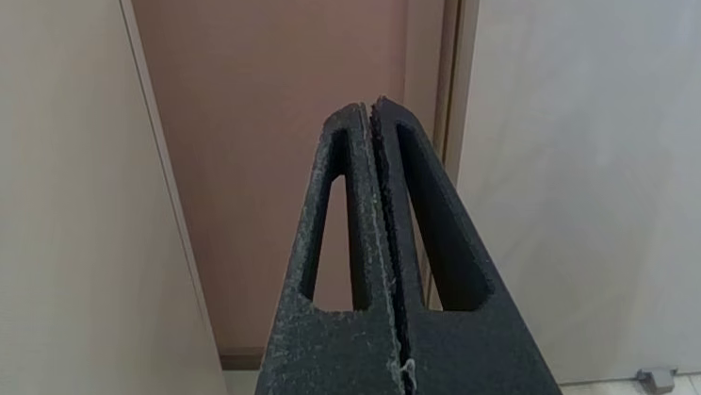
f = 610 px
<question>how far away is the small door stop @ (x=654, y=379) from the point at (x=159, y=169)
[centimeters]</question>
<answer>Going straight from the point at (x=159, y=169) to the small door stop @ (x=654, y=379) covers 71.6 centimetres.</answer>
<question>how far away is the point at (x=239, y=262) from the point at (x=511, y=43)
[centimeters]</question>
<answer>Going straight from the point at (x=511, y=43) to the point at (x=239, y=262) covers 47.1 centimetres.</answer>
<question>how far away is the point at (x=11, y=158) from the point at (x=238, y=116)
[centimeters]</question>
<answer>Going straight from the point at (x=238, y=116) to the point at (x=11, y=158) covers 37.8 centimetres.</answer>
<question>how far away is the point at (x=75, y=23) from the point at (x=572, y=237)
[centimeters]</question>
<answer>Going straight from the point at (x=572, y=237) to the point at (x=75, y=23) covers 55.6 centimetres.</answer>
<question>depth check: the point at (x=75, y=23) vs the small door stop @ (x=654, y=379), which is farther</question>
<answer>Comparing the small door stop @ (x=654, y=379) and the point at (x=75, y=23), the more distant object is the small door stop @ (x=654, y=379).</answer>
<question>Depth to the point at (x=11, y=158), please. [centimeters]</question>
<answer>The photo places the point at (x=11, y=158) at a depth of 30.4 centimetres.</answer>
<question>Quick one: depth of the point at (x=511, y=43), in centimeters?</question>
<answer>The camera sees the point at (x=511, y=43) at a depth of 53.8 centimetres.</answer>
